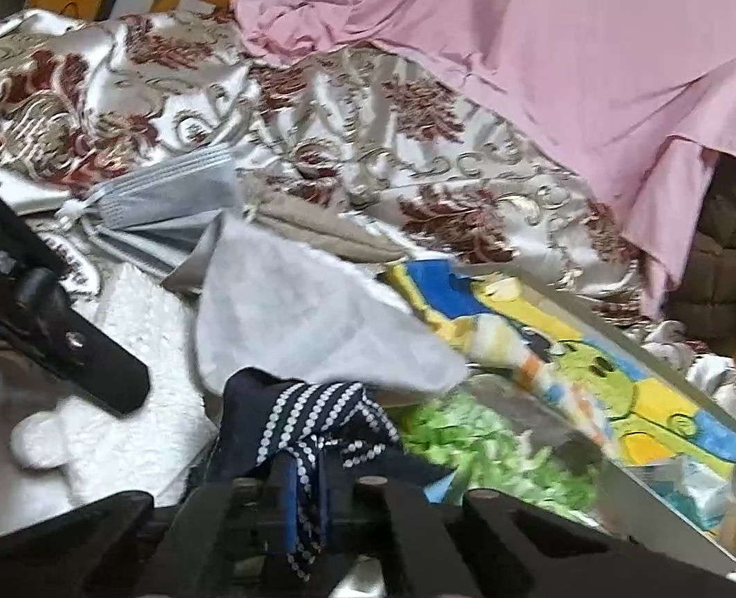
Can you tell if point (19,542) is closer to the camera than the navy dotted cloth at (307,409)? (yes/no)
yes
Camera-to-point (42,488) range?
0.13 m
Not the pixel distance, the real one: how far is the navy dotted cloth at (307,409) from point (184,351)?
0.05 m
